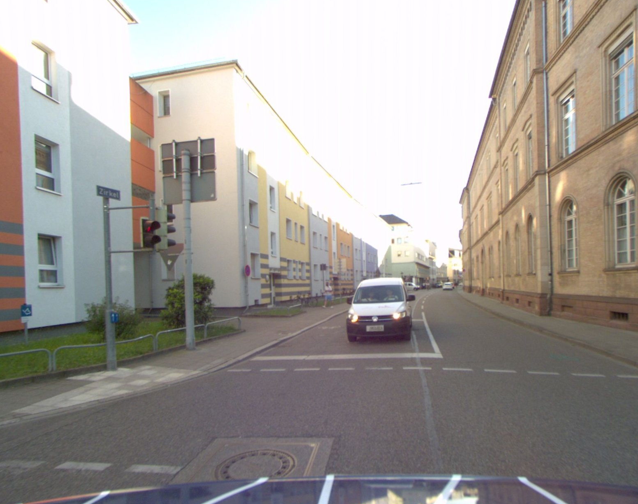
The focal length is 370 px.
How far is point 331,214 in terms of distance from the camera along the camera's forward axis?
38.7 meters

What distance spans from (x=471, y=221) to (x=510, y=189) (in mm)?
27569

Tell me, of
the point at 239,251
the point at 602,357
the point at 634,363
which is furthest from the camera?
the point at 239,251

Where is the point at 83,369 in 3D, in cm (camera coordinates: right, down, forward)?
(-460, 232, 729)

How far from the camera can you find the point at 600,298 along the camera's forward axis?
11.7m

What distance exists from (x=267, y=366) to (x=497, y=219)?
26.2 meters

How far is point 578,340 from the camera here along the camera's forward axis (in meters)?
9.93

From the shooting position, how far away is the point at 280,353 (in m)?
10.1

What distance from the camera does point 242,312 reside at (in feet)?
60.4

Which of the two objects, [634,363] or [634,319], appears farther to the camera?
[634,319]

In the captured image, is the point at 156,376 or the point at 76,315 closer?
the point at 156,376

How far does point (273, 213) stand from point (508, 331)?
1482cm

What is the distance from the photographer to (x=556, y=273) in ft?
48.1

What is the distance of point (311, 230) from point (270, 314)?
44.7 feet

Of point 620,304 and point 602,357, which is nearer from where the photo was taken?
point 602,357

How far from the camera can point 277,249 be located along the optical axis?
23.4 m

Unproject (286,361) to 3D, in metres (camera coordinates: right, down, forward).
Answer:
(-0.78, 2.65, 8.88)

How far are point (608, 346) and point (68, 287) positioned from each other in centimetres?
1520

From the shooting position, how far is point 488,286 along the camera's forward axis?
34420mm

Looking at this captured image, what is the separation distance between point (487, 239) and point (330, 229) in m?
15.0

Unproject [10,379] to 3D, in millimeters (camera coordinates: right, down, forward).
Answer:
(-5405, 2258, 6558)

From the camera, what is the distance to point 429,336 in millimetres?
11349

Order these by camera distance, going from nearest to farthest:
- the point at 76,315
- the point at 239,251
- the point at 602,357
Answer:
the point at 602,357 → the point at 76,315 → the point at 239,251
